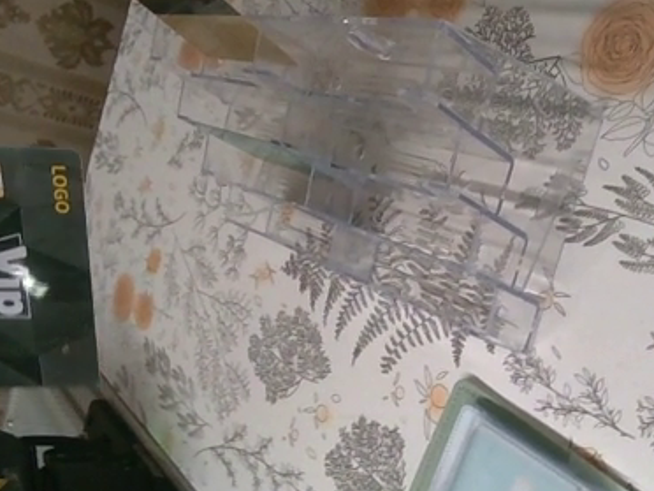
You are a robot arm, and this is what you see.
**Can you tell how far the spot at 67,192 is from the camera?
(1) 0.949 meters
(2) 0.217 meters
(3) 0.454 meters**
2

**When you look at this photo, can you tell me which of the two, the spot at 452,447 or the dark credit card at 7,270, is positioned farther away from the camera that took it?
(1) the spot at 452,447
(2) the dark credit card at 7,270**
1

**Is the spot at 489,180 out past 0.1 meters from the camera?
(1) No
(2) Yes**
2

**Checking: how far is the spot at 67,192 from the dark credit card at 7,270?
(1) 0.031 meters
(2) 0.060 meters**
1

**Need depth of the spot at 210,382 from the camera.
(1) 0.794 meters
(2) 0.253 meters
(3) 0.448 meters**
3

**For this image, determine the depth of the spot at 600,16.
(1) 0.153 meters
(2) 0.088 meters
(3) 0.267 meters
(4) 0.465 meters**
3

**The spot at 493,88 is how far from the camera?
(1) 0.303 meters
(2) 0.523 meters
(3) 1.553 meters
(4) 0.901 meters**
1

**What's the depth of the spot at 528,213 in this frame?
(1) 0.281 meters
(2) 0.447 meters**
1

